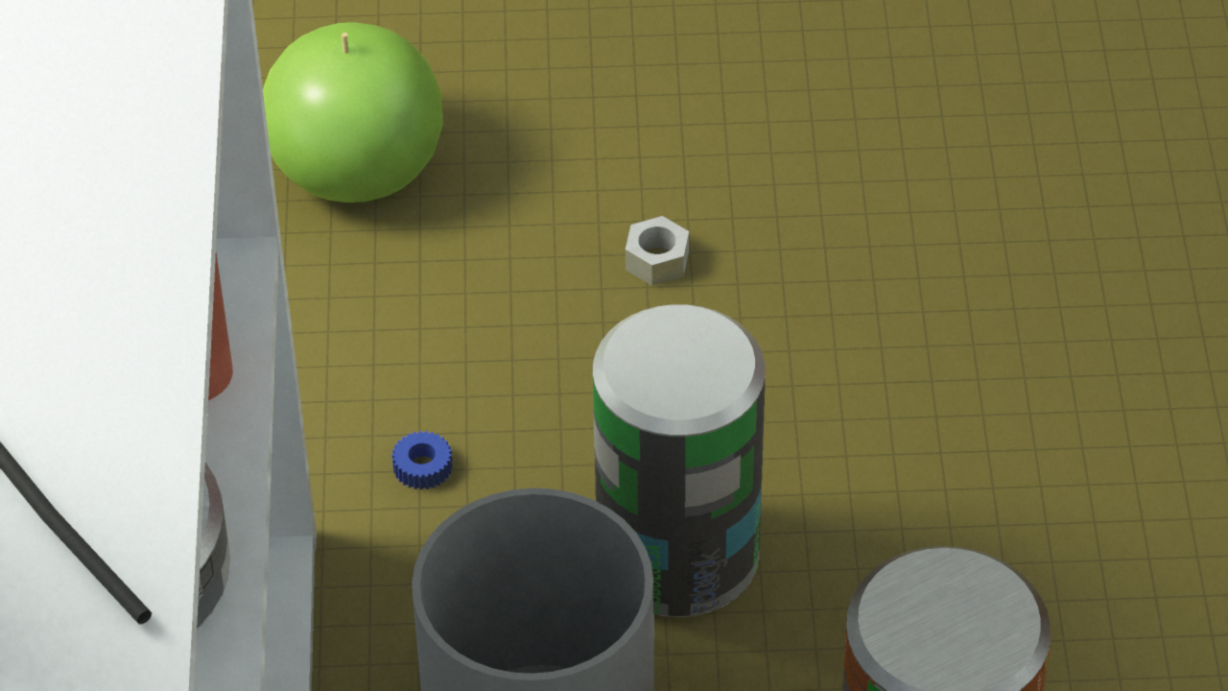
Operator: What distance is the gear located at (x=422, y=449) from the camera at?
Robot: 1.46 m.
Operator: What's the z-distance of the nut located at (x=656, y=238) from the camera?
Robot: 1.53 m.
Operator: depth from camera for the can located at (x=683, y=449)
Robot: 1.32 m.
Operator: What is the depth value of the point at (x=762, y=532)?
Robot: 1.43 m.
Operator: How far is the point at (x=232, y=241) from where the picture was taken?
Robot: 1.28 m.
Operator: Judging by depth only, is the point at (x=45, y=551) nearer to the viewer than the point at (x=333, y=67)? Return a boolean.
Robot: True
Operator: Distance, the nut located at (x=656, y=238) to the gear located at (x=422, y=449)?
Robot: 0.15 m.
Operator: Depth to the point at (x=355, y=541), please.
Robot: 1.43 m.
